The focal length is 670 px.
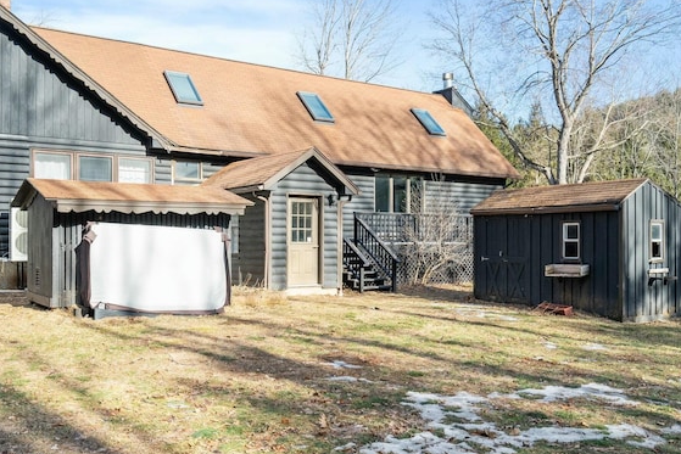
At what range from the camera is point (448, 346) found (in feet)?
32.8

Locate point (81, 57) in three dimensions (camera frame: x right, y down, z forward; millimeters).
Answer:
(-7610, -4966, 19298)

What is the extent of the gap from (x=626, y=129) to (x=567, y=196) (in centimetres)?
1821

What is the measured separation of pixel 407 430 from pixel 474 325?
668cm

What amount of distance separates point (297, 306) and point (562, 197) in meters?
6.33

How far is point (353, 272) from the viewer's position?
1879cm

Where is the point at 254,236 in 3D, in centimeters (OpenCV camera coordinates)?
(-213, 24, 1631)

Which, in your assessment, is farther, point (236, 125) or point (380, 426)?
point (236, 125)

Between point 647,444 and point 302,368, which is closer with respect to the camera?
point 647,444

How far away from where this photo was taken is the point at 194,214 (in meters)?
13.2

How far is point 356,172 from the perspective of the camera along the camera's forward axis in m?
21.0

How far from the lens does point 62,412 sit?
19.8 feet

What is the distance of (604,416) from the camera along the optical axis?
21.1ft

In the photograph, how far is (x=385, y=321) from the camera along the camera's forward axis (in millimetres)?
12242

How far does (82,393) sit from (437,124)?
66.7 feet

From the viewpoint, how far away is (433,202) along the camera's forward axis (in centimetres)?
2247

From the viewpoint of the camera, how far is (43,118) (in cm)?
1542

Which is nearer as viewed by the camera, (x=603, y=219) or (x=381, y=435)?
(x=381, y=435)

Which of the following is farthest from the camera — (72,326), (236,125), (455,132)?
(455,132)

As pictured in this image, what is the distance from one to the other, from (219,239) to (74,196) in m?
2.65

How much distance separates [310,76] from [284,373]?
18899mm

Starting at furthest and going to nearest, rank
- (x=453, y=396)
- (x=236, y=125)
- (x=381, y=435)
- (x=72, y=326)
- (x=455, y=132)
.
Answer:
(x=455, y=132) > (x=236, y=125) > (x=72, y=326) > (x=453, y=396) > (x=381, y=435)

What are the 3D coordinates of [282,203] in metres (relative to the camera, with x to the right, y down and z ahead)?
(-1.42, -0.56, 16.12)
